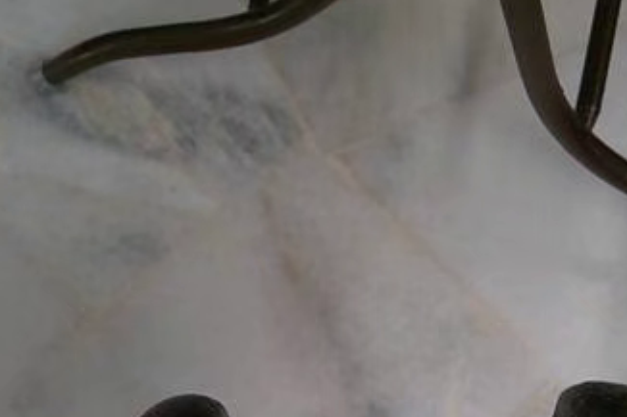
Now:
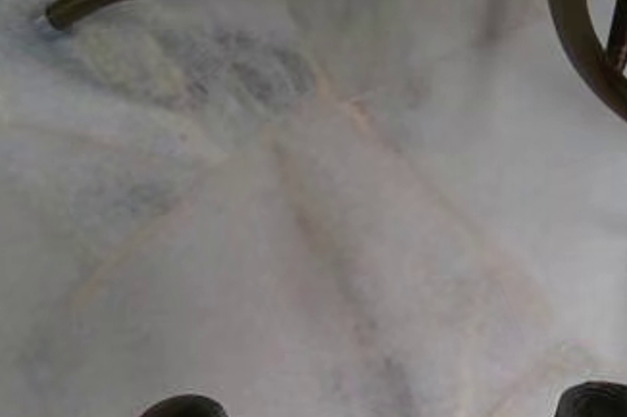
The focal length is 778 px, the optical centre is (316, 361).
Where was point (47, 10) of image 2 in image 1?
[43, 67]
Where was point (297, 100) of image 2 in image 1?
[283, 154]
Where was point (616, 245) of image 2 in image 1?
[592, 291]
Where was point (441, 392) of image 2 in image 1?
out of view
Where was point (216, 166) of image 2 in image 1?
[205, 216]
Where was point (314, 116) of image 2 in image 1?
[300, 168]
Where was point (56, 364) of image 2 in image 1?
[47, 408]
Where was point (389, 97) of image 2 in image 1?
[372, 149]
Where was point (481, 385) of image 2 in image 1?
out of view
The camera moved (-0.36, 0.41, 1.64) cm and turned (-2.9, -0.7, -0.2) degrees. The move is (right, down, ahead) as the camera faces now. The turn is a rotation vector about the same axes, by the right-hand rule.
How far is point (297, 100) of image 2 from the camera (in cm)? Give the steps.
In image 1: (283, 154)
Lens distortion: small
Corrected for the turn = (283, 154) rotated by (2.9, 0.7, 0.2) degrees = (293, 111)
Disparity in y = 111 − 100 = 11 px
Pixels from centre = 111 − 361 = -250 px
Depth = (focal length × move down − pixels from centre × move ahead) ÷ disparity = (778 × 0.41 − (-250) × 1.64) ÷ 11 = (318.98 − (-410)) ÷ 11 = 728.98 ÷ 11 = 66.3 cm
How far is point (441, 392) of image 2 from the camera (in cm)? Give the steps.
In image 1: out of view, so can't triangulate
Depth ≈ 64.3 cm
